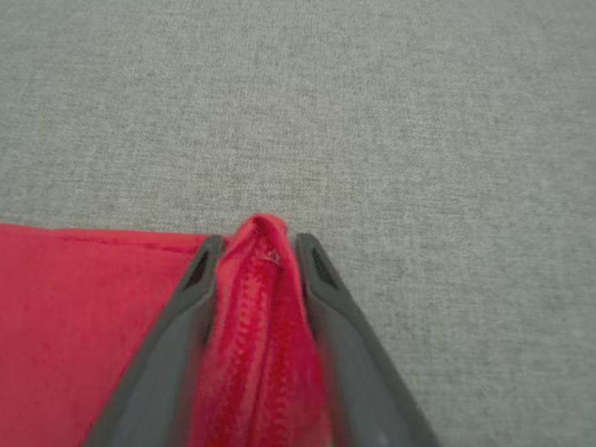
Question: Looking at this photo, what's the depth of the puckered red hem at (256, 299)? (Unit: metres)
Answer: 0.098 m.

Question: How far from the camera would you say the spot at (566, 217) is? (Unit: metres)
Answer: 0.126 m.

Question: From this vantage point, how far off is the spot at (428, 229)? (Unit: metres)
Answer: 0.116 m.

Question: Need to know how much deeper the spot at (242, 50) is than the spot at (482, 386). (Unit: metres)
Answer: 0.034 m.

Question: I need to know which of the spot at (547, 297) and the spot at (454, 116) is farther from the camera.
Answer: The spot at (454, 116).

Question: Is the spot at (352, 137) less than 0.057 m out from the lens?
Answer: No.

